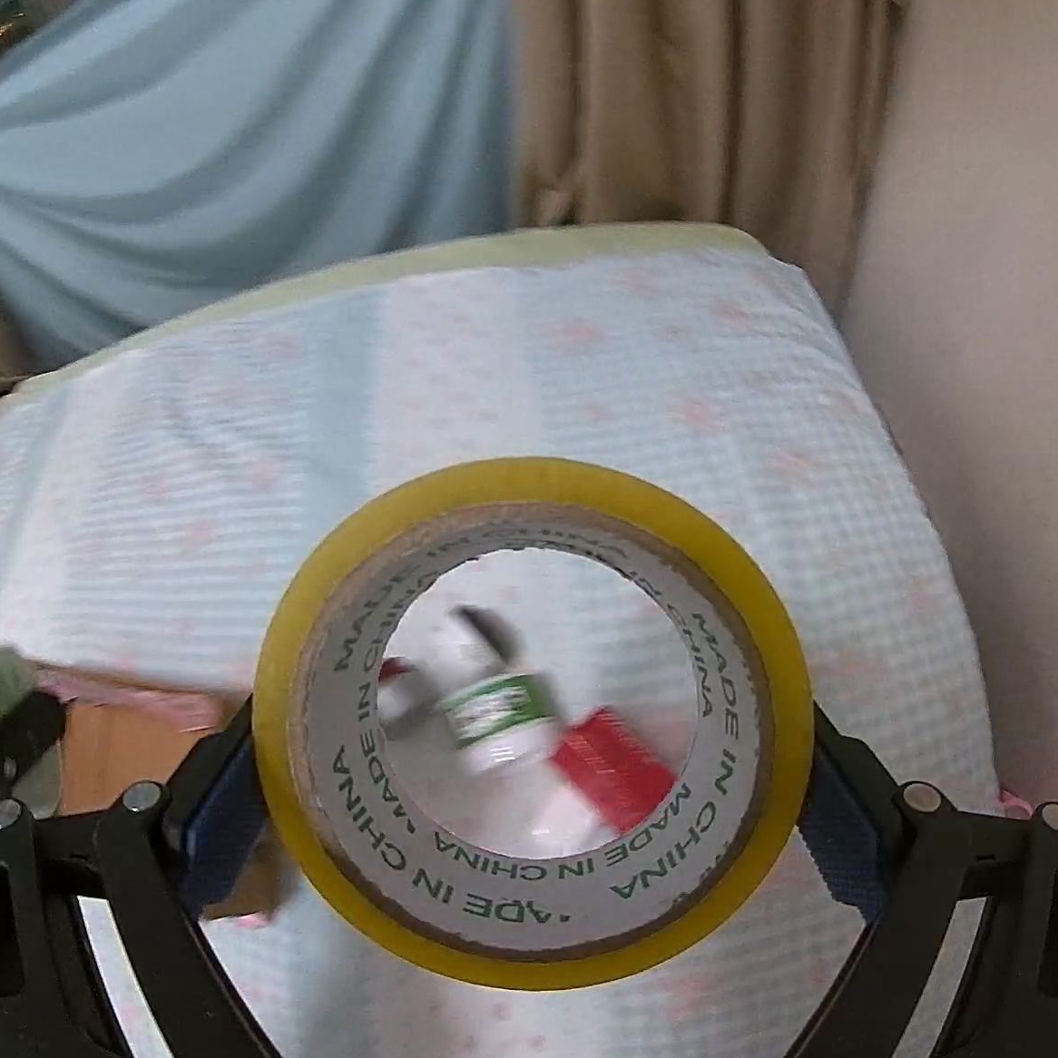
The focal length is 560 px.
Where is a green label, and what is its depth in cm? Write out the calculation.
Location: (489, 707)
Edge pixels: (486, 679), (505, 731)
Apparent span = √((505 − 486)² + (731 − 679)²) = 55 px
Physical span ≈ 4.0 cm
Depth = focal length × physical span / apparent span = 560 × 4.0 / 55 = 40.7 cm
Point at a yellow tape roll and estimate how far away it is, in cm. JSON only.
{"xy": [464, 912], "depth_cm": 8.7}
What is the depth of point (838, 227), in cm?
63.7
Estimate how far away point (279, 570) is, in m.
0.493
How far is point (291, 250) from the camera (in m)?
0.879
